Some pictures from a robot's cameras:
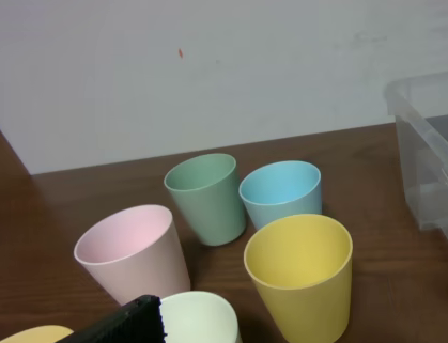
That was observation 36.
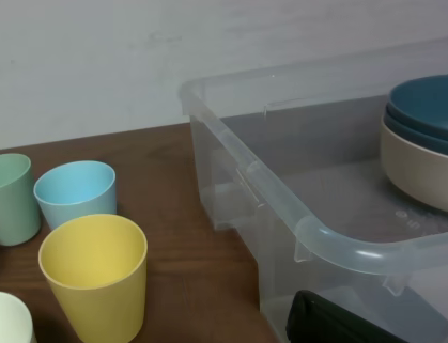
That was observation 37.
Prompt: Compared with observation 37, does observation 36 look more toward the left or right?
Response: Left

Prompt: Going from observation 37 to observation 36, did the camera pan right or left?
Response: Left

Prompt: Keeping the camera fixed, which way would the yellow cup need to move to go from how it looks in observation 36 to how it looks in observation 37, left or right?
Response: Left

